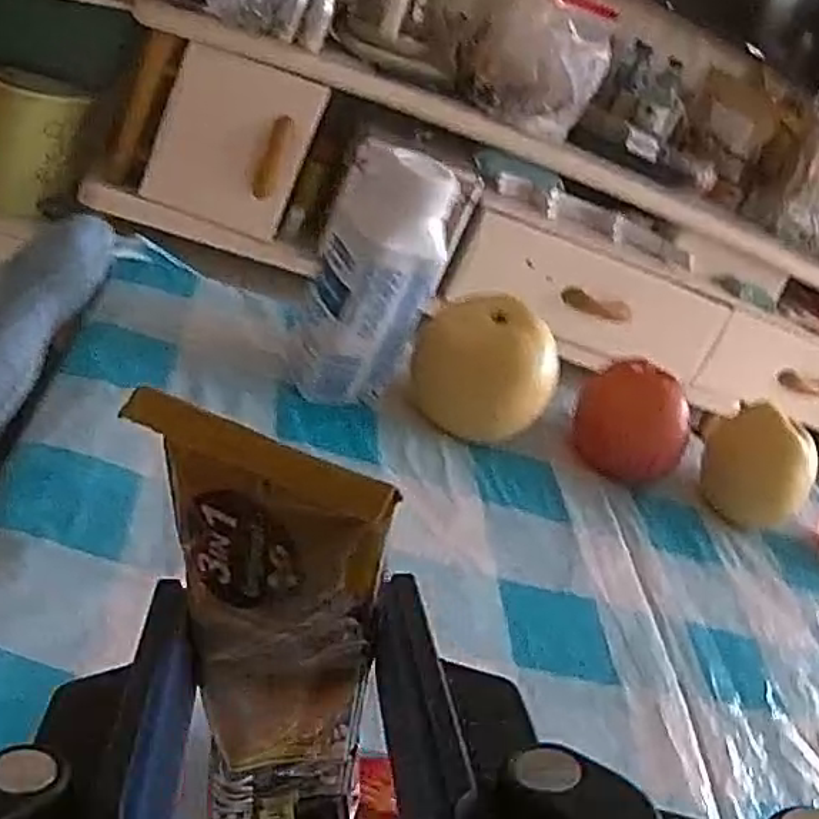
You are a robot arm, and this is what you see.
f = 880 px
From the camera's view, which way should the red fruit @ <628, 427> not be slid if it is meant to get closer to the white bottle @ <390, 221> sideways: right or left?
right
Would tapping the red fruit @ <628, 427> from the right move it closer to the middle of the image?
yes
